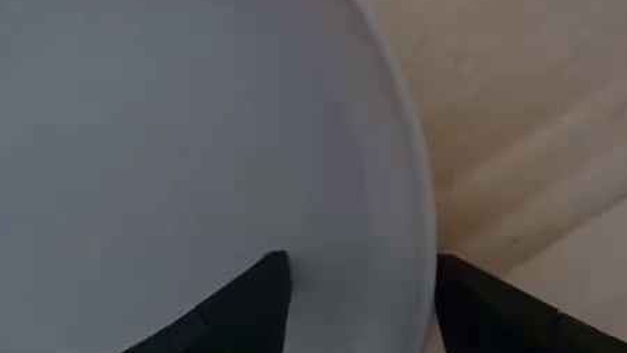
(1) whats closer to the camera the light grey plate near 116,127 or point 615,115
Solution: Looks like point 615,115.
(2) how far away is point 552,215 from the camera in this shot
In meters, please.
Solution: The depth is 0.085 meters.
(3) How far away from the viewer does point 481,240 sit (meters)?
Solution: It's about 0.087 meters away.
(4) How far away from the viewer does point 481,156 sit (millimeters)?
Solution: That's 85 millimeters.
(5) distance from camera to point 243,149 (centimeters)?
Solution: It's roughly 10.0 centimeters from the lens.
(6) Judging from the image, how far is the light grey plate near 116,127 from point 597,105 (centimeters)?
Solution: They're about 9.8 centimeters apart.
